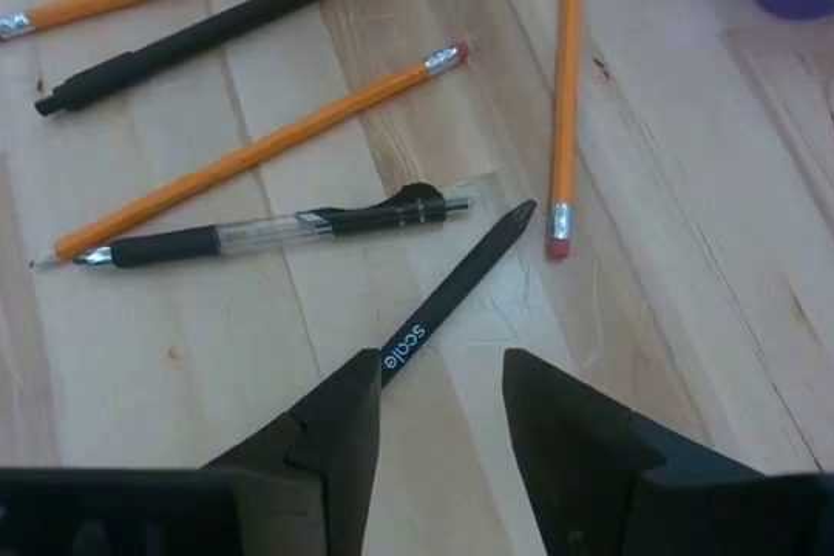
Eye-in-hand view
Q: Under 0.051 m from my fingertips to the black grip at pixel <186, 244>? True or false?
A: False.
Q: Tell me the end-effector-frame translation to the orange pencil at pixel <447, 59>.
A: Right by 0.009 m / up by 0.069 m / forward by 0.122 m.
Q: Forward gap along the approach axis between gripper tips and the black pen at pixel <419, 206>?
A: 0.085 m.
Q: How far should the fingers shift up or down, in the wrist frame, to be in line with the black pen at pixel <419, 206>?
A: Up by 0.017 m.
